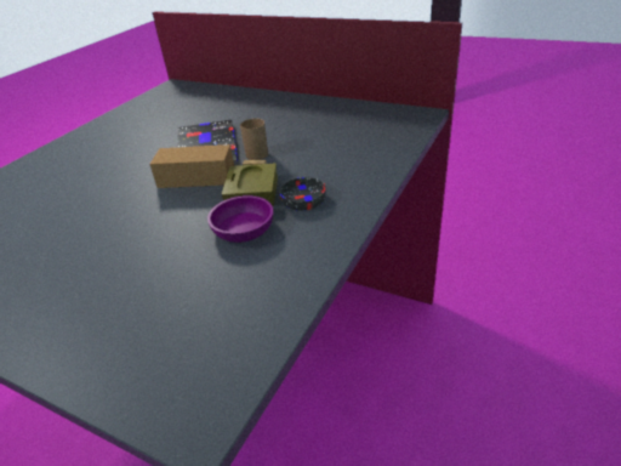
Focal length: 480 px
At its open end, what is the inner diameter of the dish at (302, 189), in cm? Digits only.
11
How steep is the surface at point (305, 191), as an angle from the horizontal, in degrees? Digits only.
1
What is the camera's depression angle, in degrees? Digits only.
37
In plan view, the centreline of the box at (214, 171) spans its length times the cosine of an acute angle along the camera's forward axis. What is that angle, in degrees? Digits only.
84
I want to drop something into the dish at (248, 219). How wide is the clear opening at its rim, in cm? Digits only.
13
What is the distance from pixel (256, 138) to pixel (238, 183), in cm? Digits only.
18
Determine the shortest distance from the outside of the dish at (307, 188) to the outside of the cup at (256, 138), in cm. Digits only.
19
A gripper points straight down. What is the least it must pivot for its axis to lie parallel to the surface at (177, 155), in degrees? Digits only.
89
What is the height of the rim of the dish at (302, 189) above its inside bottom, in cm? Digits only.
2
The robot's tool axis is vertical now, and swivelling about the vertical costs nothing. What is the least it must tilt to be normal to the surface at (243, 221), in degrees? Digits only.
0
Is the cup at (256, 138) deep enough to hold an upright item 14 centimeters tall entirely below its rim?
No.
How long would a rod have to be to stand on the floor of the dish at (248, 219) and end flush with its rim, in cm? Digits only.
3
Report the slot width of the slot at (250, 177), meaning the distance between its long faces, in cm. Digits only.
5
